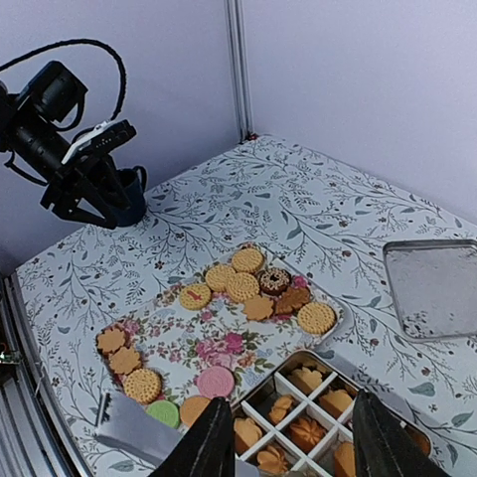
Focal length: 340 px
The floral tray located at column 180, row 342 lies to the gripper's left.
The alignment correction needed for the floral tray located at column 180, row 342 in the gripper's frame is 14 cm left and 22 cm down.
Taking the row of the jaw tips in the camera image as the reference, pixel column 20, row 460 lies below it.
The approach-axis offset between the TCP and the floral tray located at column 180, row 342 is 26 cm.
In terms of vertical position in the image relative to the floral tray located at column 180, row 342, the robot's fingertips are further down.
